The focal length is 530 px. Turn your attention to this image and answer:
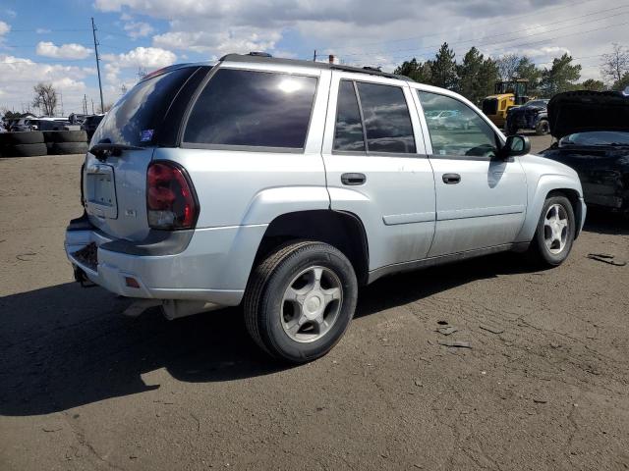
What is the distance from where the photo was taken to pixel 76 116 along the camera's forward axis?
164ft

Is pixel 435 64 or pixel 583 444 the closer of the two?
pixel 583 444

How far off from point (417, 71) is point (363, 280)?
61352 mm

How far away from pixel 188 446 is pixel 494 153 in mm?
3603

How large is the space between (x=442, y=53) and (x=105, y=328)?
2934 inches

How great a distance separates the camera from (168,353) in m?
3.70

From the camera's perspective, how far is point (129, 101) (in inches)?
142

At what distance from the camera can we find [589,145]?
8086mm

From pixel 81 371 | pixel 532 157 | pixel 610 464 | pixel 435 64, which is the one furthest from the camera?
pixel 435 64

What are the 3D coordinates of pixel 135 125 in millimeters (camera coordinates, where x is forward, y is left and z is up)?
(3287, 1113, 686)

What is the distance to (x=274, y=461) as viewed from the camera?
2520mm

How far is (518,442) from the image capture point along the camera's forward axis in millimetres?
2641

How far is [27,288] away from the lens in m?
5.16

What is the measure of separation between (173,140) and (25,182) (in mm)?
11709

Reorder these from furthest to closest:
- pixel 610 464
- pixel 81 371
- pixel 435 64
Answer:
pixel 435 64 > pixel 81 371 > pixel 610 464

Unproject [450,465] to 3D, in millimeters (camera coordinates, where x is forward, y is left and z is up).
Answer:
(2477, -636, -1077)

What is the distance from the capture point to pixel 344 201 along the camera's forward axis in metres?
3.54

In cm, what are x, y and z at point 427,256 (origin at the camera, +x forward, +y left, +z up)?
(430, -91, -17)

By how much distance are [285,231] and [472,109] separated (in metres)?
2.36

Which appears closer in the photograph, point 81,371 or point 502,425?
point 502,425

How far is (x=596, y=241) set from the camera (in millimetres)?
6930

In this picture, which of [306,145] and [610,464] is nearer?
[610,464]

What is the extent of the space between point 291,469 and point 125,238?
1.65 metres
